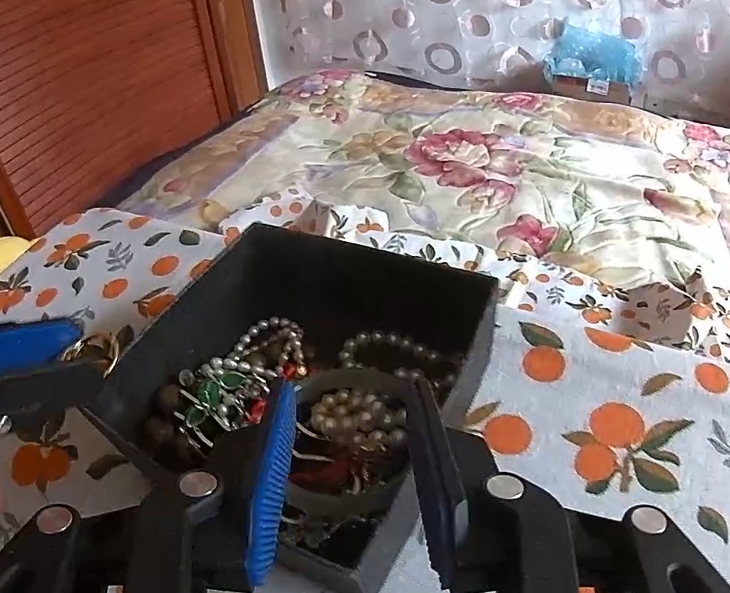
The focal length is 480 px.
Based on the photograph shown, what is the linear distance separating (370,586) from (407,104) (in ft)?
4.104

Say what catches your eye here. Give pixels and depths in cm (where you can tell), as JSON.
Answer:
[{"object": "green bangle", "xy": [354, 499]}, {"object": "floral quilt", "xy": [526, 172], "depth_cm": 91.9}]

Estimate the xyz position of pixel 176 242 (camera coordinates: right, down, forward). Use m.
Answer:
(-0.139, -0.039, 0.336)

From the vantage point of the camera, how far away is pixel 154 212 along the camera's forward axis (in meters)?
0.807

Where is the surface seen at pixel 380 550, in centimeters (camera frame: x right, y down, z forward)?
(0.5, 7.7, 13.2)

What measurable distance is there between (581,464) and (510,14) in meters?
1.909

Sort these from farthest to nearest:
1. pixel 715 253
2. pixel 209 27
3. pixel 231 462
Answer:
pixel 209 27
pixel 715 253
pixel 231 462

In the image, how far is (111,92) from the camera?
0.906m

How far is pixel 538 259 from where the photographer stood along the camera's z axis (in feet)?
2.313

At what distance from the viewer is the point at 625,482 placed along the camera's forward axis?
0.568 feet

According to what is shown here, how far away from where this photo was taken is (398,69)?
1944 mm

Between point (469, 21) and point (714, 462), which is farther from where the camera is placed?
point (469, 21)

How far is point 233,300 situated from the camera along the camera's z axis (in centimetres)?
23.6

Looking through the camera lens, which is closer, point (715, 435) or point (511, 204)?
point (715, 435)

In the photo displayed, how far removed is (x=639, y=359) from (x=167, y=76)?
1.198 meters

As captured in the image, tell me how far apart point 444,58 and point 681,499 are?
2008 mm

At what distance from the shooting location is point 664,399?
0.196 metres

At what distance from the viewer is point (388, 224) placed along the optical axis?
2.663 ft
